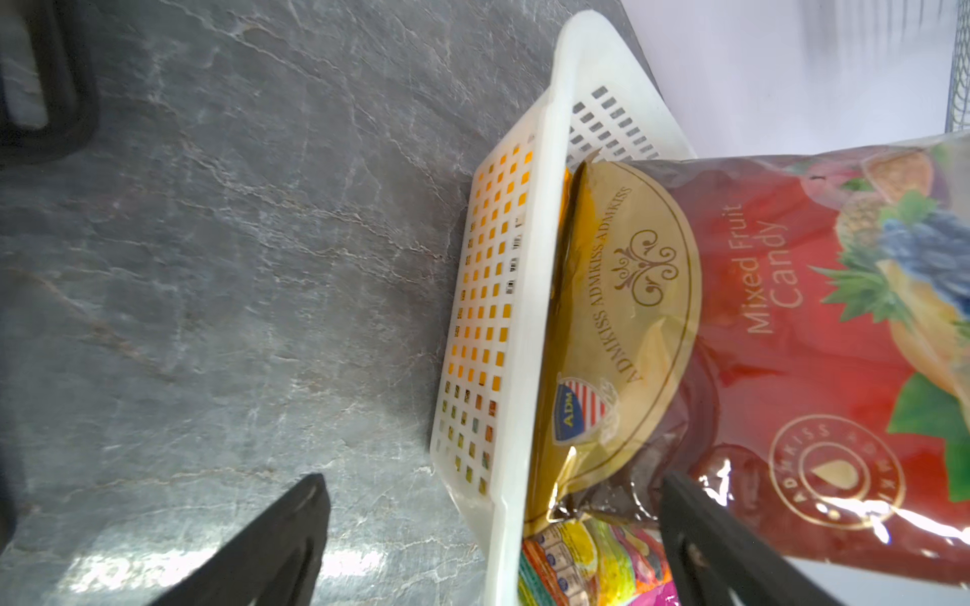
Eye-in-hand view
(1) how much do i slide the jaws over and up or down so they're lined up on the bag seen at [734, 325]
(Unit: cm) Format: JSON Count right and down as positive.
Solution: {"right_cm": 9.2, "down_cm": -2.2}
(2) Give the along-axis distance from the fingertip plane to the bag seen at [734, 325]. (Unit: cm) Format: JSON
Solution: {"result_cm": 4.7}
